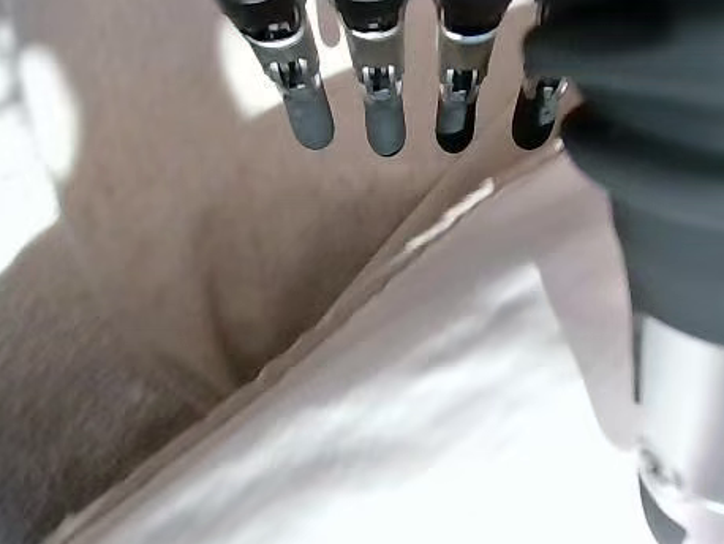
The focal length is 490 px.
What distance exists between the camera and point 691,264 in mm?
83

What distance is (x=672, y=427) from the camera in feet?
0.446

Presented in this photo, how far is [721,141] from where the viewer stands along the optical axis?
63 mm

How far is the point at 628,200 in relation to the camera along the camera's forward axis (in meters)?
0.078

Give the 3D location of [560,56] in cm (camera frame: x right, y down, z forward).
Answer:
(2.7, -3.0, 6.6)

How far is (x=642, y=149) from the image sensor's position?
0.070m

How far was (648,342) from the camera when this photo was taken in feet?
0.398

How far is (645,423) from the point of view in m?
0.147

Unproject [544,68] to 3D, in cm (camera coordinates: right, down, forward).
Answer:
(2.7, -3.0, 7.1)

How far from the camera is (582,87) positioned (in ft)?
0.226

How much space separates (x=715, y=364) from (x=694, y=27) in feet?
0.292

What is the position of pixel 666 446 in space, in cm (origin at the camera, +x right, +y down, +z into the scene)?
(9.1, 5.2, 14.4)

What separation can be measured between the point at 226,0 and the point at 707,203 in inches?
3.51

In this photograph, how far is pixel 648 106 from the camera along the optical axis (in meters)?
0.064

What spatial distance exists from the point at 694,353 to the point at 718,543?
9.5 cm
